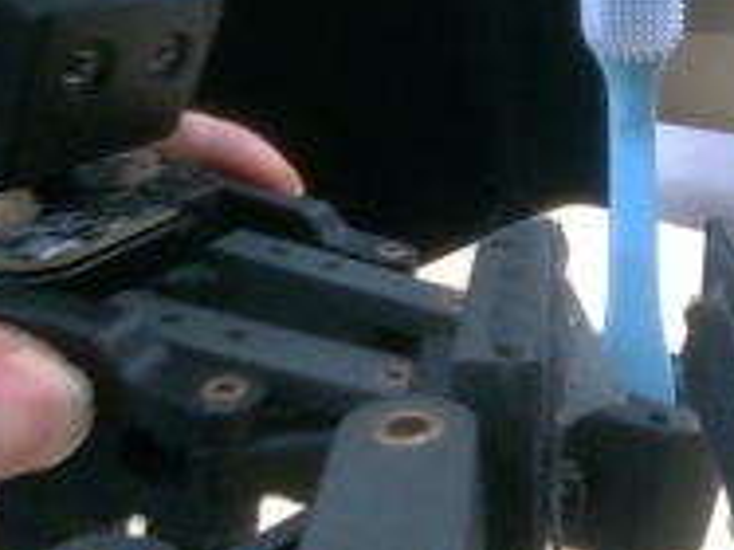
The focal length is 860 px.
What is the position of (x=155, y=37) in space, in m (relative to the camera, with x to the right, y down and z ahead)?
(-0.037, -0.043, 0.165)

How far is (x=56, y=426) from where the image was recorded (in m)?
0.122

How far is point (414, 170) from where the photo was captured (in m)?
1.554

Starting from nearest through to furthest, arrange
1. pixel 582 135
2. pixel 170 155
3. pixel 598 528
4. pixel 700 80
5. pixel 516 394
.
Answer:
1. pixel 516 394
2. pixel 598 528
3. pixel 170 155
4. pixel 582 135
5. pixel 700 80

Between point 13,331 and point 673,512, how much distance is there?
93mm

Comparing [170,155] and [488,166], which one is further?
[488,166]

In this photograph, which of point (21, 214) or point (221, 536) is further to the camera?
point (21, 214)

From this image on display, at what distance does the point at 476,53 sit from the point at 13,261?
141.3 centimetres

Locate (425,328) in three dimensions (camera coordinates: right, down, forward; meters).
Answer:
(0.011, 0.009, 0.152)

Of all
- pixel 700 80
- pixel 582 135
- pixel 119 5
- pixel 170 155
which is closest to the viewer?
pixel 119 5

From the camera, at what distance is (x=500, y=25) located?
1426 mm

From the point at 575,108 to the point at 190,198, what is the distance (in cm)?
132.7

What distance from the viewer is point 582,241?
23.76 inches

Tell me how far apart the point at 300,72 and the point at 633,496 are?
1.352 metres

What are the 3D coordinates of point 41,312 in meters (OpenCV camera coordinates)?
(-0.044, 0.005, 0.130)

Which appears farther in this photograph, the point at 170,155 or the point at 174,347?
the point at 170,155

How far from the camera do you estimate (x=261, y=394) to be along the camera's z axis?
0.411 ft

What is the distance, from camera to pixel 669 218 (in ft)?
7.091

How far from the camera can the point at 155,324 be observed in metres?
0.139

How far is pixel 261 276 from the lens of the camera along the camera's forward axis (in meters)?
0.161

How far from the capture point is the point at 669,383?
0.100 metres

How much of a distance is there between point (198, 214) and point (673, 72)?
179.2 centimetres

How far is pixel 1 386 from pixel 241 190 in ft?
0.231
